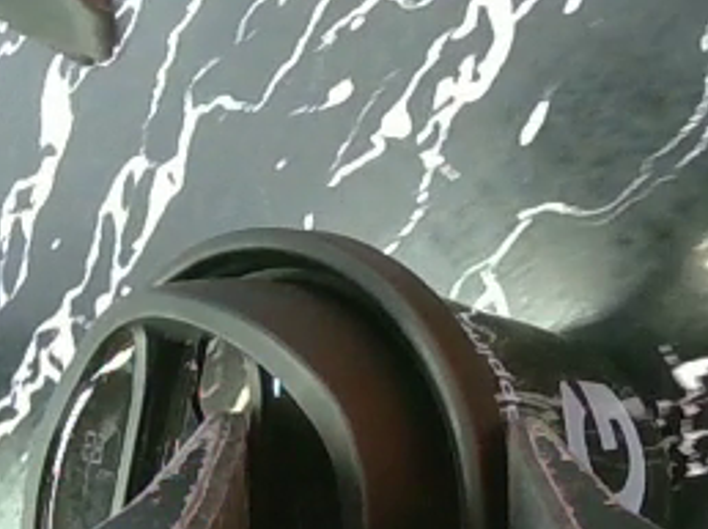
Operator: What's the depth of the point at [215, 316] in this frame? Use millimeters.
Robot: ~143 millimeters.
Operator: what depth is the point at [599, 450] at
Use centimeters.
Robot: ~17.6 centimeters.
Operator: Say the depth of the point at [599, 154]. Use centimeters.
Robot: ~23.3 centimeters.
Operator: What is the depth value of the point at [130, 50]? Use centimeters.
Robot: ~33.7 centimeters.
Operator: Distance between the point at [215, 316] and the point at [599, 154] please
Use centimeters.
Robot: ~11.9 centimeters.
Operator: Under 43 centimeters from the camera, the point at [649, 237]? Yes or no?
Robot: Yes.
